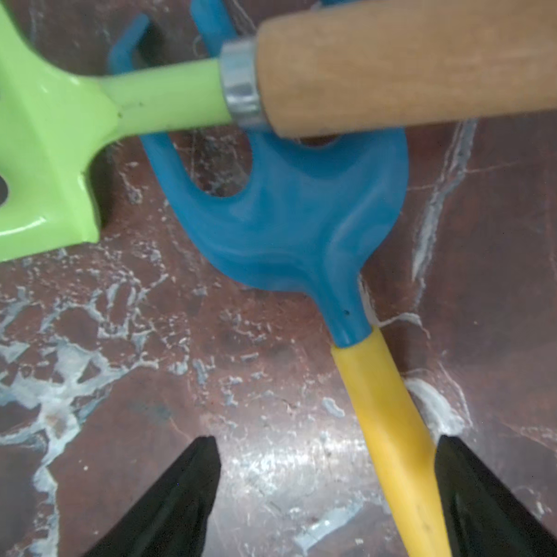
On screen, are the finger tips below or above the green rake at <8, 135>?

below

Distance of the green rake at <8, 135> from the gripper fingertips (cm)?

12.4 cm

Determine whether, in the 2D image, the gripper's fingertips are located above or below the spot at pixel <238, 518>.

above

